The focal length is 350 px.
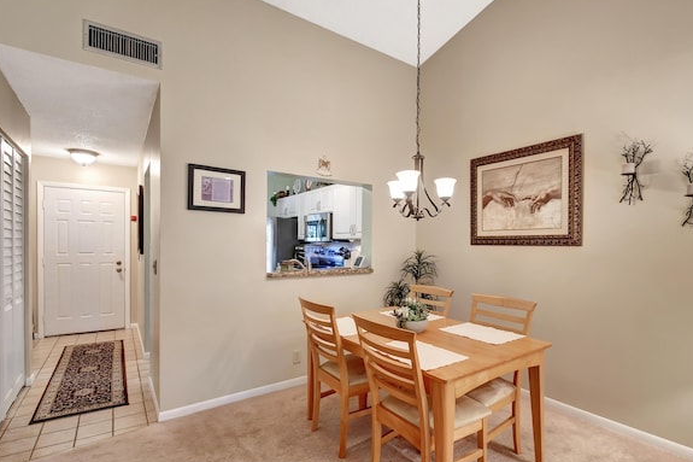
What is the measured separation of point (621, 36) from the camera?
2.49 meters

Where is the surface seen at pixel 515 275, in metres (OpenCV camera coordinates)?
(1.54, 0.40, 3.17)

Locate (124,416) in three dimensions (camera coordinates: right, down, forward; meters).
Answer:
(-1.71, 1.43, 2.81)

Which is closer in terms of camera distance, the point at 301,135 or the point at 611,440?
the point at 611,440

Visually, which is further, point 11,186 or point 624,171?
point 11,186

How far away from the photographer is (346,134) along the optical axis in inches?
144

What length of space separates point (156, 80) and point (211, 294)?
65.8 inches

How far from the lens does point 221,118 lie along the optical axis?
9.63 feet

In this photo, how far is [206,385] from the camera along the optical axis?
2.88 meters

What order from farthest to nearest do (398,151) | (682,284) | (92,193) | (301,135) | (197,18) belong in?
(92,193), (398,151), (301,135), (197,18), (682,284)

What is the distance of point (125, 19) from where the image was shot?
8.36ft

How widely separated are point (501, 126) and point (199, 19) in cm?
274

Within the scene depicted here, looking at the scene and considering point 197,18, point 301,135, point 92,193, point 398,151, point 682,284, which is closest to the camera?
point 682,284

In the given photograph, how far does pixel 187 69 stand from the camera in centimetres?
278

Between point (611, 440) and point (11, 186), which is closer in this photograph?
point (611, 440)

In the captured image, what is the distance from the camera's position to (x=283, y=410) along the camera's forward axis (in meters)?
2.83

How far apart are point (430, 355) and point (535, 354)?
65cm

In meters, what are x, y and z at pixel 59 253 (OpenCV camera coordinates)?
(-3.93, 0.31, 5.01)

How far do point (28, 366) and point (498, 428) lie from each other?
13.2 feet

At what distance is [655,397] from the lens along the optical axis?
232 centimetres

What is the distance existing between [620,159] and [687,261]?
0.80 m

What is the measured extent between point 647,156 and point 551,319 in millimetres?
1409

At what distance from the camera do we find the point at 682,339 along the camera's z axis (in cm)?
221
